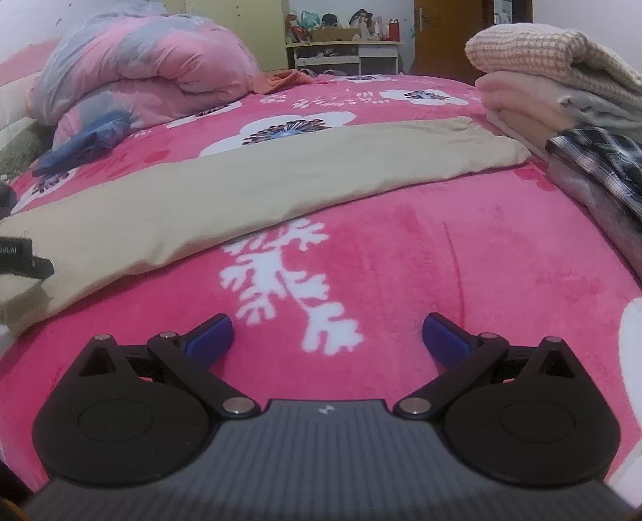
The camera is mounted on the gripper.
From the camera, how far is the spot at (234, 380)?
Roughly 4.9 inches.

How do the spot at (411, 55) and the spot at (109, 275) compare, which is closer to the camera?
The nearer one is the spot at (109, 275).

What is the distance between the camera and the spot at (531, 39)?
The spot at (531, 39) sits about 9.9 inches away.

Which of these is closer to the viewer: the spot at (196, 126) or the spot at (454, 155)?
The spot at (454, 155) is closer to the camera.

